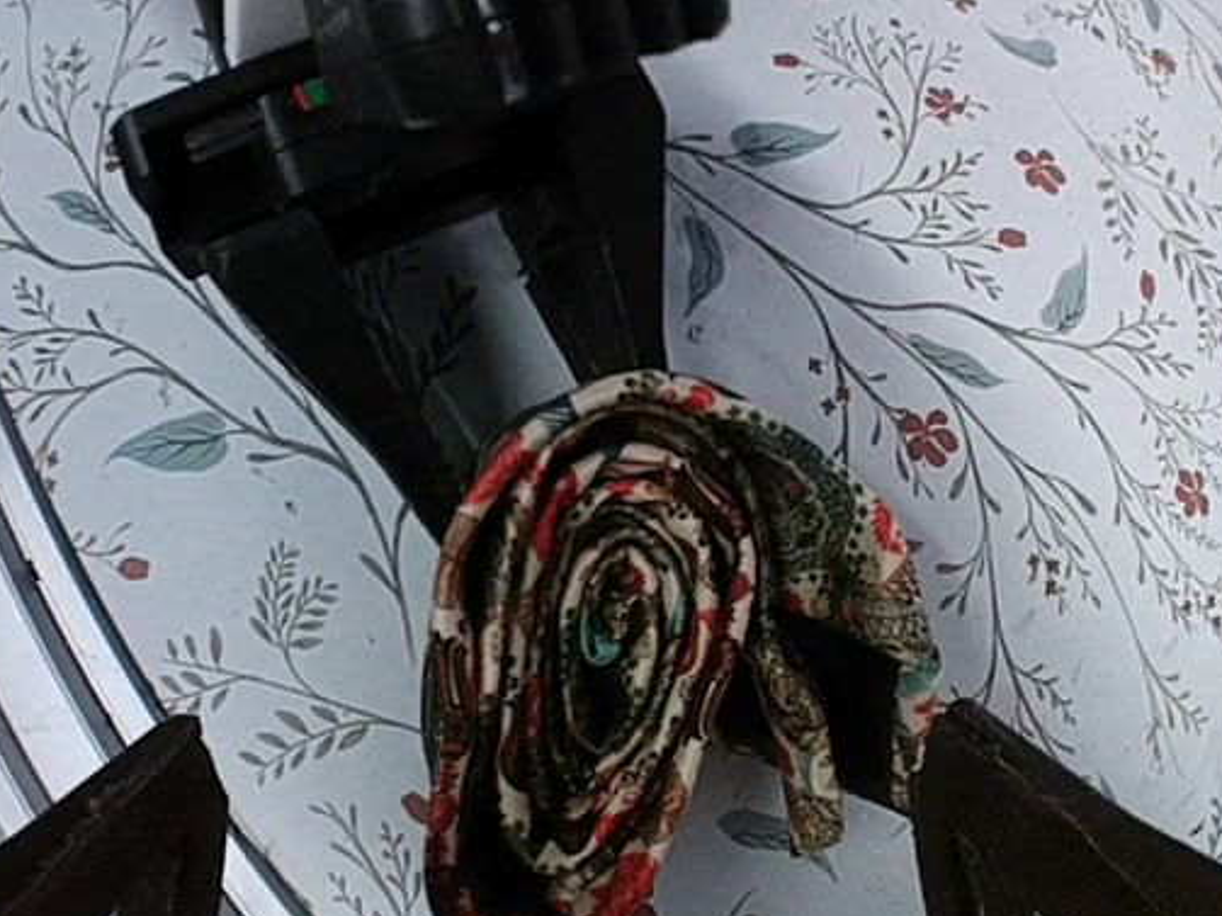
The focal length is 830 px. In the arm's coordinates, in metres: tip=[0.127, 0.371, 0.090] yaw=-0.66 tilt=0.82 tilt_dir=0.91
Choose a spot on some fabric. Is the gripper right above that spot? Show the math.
Fabric: pixel (635, 543)
Going straight down, the gripper lands at: (572, 742)
Error right in the picture ≈ 0.011 m
Error up in the picture ≈ 0.031 m
Picture right, in the arm's axes = (cos(yaw), sin(yaw)) = (cos(-0.66), sin(-0.66)) = (0.790, -0.613)
Picture up, in the arm's axes = (-sin(yaw), cos(yaw)) = (0.613, 0.790)
Move = error right × picture right + error up × picture up = 0.011 × (0.790, -0.613) + 0.031 × (0.613, 0.790) = (0.028, 0.018) m
Goal = tip + move = (0.127, 0.371) + (0.028, 0.018) = (0.155, 0.389) m
Distance to move = √(0.028² + 0.018²) = 0.033 m
Lined up (within 0.02 m)? 0.033 ≥ 0.02, so no
